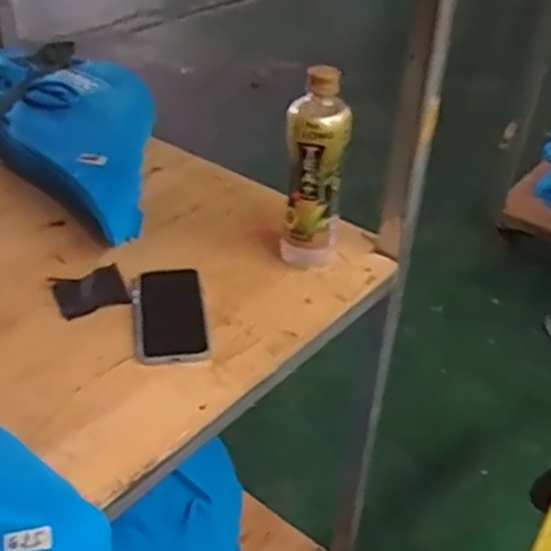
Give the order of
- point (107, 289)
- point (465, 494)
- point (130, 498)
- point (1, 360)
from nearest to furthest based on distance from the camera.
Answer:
point (130, 498)
point (1, 360)
point (107, 289)
point (465, 494)

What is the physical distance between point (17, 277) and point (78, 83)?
0.315 metres

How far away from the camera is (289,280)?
0.832 meters

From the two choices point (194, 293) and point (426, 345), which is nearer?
point (194, 293)

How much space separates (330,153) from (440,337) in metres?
1.473

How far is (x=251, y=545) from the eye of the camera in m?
1.306

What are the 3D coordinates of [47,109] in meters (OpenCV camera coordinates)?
(-0.296, -0.215, 0.951)

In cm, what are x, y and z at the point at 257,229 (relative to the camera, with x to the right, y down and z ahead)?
(-2.3, -5.7, 91.2)

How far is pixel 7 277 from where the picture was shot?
837 millimetres

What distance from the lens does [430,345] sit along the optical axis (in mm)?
2144

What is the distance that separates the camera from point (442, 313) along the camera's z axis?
2.157m

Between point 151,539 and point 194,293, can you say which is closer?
point 194,293

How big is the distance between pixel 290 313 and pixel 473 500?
94.1 cm

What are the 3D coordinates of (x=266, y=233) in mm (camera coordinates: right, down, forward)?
(-12, -51, 905)

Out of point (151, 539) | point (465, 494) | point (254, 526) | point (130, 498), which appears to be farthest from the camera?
point (465, 494)

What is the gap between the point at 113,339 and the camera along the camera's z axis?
28.70 inches

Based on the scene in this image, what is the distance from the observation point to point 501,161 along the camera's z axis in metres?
2.339

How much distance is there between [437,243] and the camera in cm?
238.2

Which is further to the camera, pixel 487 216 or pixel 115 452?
pixel 487 216

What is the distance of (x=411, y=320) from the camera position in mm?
2160

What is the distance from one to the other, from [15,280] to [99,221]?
0.119m

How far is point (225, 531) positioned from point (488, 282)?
1410 millimetres

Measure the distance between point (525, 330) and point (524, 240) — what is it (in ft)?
0.958
